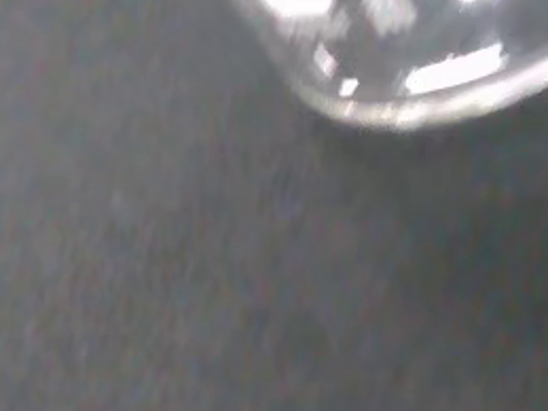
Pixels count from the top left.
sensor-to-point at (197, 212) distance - 19.1 centimetres
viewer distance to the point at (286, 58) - 19.4 centimetres
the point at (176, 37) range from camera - 23.1 centimetres
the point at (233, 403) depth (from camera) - 15.9 centimetres
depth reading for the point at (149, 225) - 19.5 centimetres
